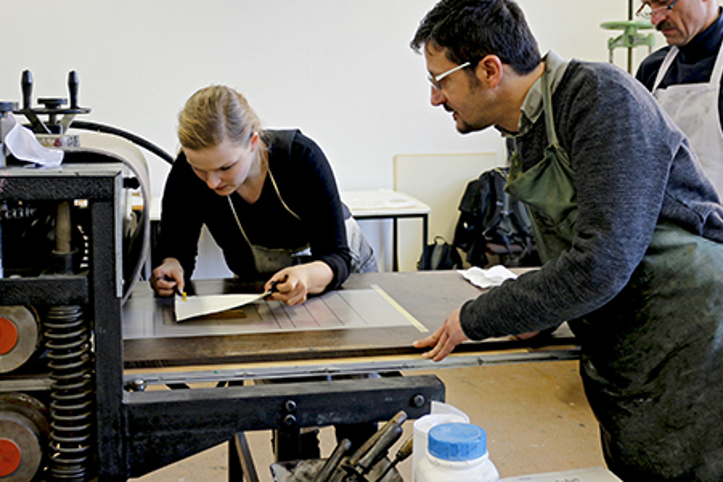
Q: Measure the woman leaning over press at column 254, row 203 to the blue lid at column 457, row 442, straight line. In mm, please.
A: I'd say 1263 mm.
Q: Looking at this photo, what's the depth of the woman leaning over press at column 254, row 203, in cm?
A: Roughly 311.6 cm from the viewpoint.
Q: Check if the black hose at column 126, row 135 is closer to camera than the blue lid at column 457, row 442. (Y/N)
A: N
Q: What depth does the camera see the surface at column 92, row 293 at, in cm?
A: It's about 218.7 cm away.
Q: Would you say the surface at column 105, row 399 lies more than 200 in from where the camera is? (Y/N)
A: N
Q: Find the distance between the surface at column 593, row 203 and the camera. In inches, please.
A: The camera is 90.2 in from the surface at column 593, row 203.
